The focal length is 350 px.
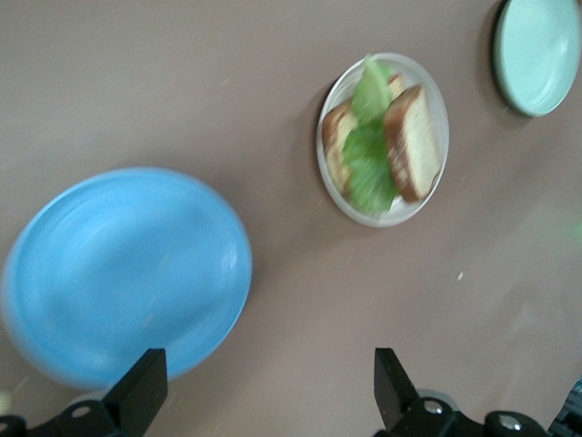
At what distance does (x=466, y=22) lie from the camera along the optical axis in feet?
1.606

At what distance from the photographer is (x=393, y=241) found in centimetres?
48.4

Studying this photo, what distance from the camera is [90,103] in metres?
0.304

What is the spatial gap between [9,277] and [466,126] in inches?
22.40

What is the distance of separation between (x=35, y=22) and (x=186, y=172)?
0.539 feet

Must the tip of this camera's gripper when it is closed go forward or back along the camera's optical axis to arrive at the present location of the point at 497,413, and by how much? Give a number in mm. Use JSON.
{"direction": "back", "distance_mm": 66}

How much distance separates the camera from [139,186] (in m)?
0.317

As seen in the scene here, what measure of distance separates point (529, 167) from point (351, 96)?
0.400 m

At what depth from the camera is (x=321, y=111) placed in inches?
15.99

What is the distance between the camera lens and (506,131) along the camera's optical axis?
0.560 meters

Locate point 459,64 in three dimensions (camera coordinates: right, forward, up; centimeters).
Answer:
(23.5, 49.5, 22.4)

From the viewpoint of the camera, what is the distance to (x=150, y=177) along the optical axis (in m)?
0.317

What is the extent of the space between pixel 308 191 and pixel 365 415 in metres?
0.338

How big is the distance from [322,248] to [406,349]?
224mm

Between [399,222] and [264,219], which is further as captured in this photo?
[399,222]

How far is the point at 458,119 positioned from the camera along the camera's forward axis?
20.00 inches

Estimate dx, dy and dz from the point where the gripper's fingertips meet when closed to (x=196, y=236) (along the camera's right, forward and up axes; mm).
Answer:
(-86, 187, 49)

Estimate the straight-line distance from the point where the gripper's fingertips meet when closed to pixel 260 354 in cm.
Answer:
26.8

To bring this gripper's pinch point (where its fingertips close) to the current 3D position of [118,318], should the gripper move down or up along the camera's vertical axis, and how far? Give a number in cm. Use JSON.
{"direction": "down", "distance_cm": 2.8}

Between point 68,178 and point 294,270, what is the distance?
247 mm

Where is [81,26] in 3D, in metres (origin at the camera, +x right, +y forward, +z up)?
(-0.179, 0.294, 0.165)

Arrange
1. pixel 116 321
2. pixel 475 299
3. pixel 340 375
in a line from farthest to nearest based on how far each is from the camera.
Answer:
pixel 475 299
pixel 340 375
pixel 116 321

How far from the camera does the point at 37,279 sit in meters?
0.292

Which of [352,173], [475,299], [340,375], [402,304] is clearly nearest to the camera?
[352,173]

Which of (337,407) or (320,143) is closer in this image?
(320,143)

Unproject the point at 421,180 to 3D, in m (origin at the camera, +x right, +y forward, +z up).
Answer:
(0.128, 0.354, 0.042)

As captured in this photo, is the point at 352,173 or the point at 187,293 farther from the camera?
the point at 352,173
